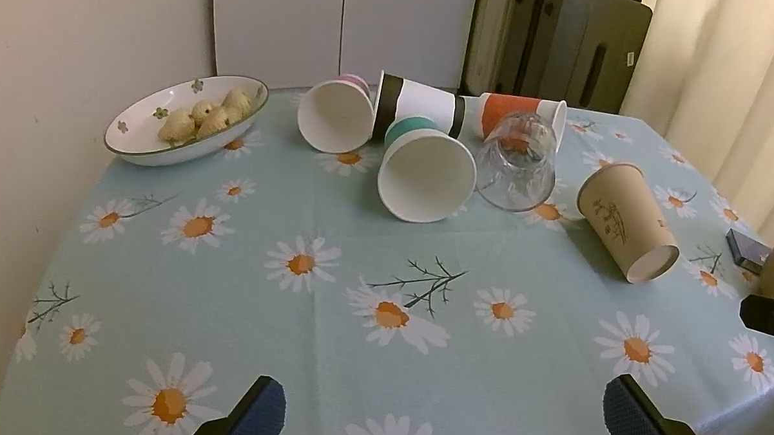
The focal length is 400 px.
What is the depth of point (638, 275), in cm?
29.3
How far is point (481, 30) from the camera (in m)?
1.324
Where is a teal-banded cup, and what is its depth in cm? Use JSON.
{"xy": [428, 171], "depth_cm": 29.4}
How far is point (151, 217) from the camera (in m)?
0.272
